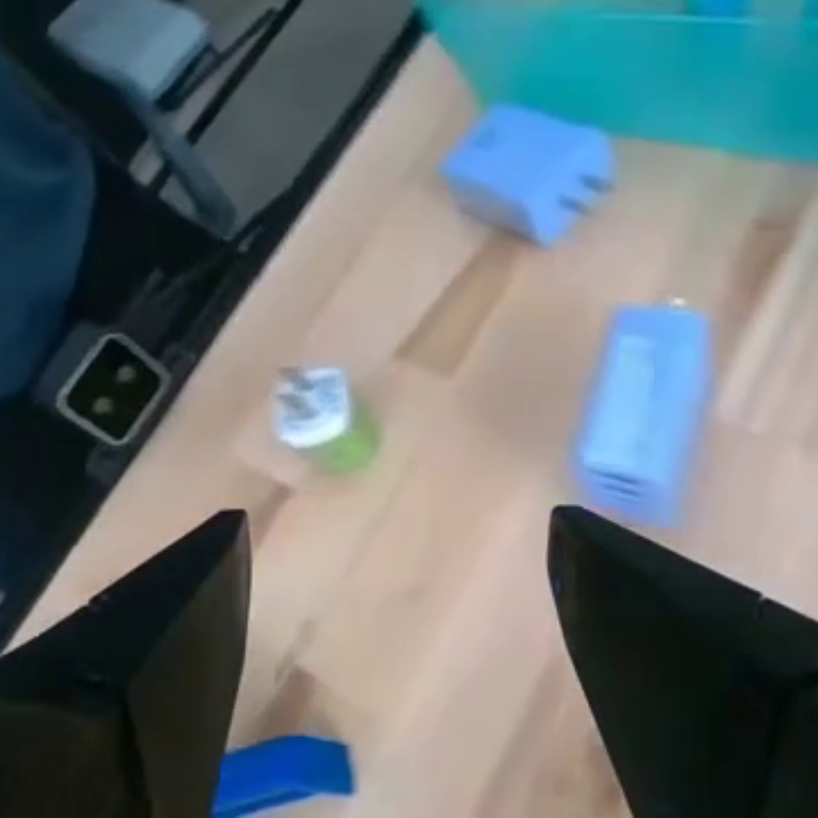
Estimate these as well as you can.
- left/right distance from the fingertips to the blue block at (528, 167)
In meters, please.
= right 0.066
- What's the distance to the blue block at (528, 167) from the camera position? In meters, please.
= 0.303
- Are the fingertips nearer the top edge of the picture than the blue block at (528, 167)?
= no
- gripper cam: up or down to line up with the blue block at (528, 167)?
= up
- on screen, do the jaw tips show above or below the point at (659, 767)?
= above
